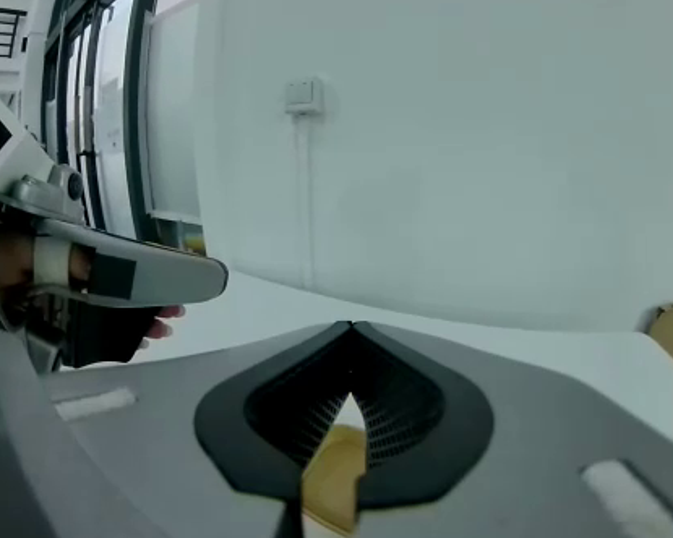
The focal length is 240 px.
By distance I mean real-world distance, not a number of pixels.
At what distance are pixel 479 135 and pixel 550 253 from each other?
12.97 inches

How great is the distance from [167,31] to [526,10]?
1645 mm

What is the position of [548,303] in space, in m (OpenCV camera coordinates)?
(0.532, 0.119, 0.515)

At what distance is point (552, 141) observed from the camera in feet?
1.17

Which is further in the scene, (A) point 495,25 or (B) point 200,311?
(B) point 200,311

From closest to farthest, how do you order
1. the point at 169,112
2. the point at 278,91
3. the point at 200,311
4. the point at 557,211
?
1. the point at 557,211
2. the point at 278,91
3. the point at 200,311
4. the point at 169,112

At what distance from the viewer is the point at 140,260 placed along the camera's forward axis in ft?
0.35

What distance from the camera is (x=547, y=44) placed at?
0.26 m

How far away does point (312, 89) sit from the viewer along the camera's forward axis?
17.60 inches

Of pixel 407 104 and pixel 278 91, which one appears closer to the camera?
pixel 407 104

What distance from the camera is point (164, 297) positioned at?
0.12 meters

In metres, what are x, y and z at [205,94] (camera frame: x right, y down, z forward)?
(-0.385, -0.464, 0.535)

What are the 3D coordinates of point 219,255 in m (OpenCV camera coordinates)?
(-0.369, -0.033, 0.754)

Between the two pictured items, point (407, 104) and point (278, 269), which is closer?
point (407, 104)

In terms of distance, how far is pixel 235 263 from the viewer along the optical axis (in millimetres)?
765

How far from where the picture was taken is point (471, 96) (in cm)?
37.4

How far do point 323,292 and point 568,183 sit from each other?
26.20 inches

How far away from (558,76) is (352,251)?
2.065 ft

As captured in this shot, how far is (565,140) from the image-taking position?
34.5 centimetres

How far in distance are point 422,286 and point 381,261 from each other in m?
0.12

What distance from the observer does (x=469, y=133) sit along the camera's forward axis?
1.347ft

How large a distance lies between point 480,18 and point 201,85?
0.74m

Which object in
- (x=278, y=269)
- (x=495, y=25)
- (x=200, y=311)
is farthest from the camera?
(x=278, y=269)
